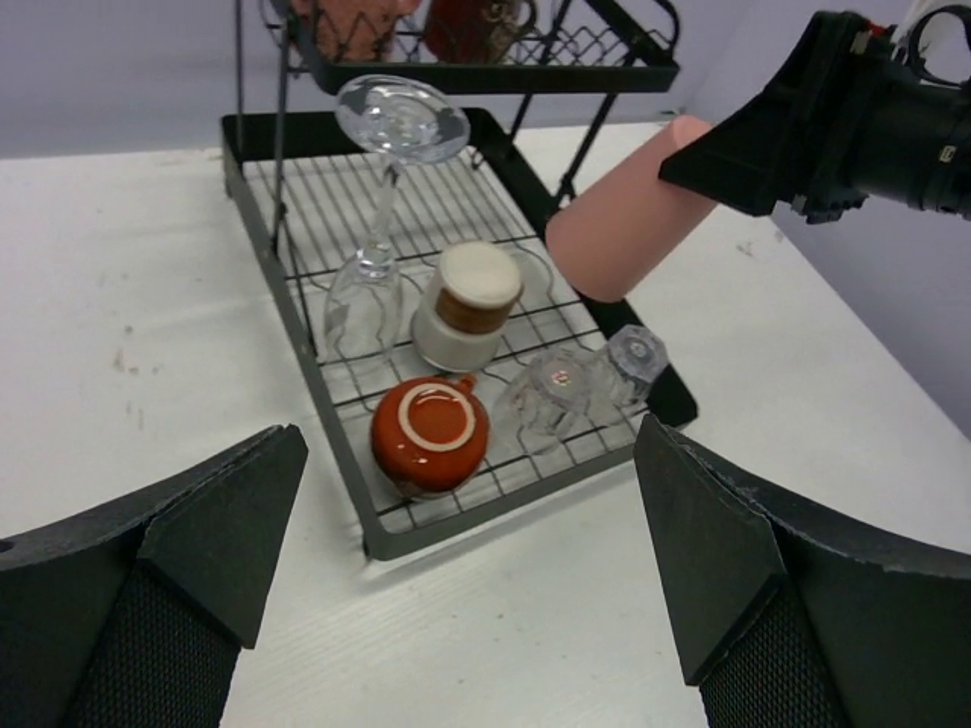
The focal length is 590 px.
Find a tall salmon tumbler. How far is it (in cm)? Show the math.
Pixel: (625, 231)
Endpoints: (612, 170), (674, 246)
Size in the image = √((674 − 612)² + (246 − 170)²) = 98 px
Physical size ≈ 7.0 cm
Depth = focal length × physical size ÷ size in the image = 590 × 7.0 ÷ 98 = 42.1 cm
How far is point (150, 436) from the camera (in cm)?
41.1
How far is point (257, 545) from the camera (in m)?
0.121
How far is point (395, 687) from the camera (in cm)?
37.1
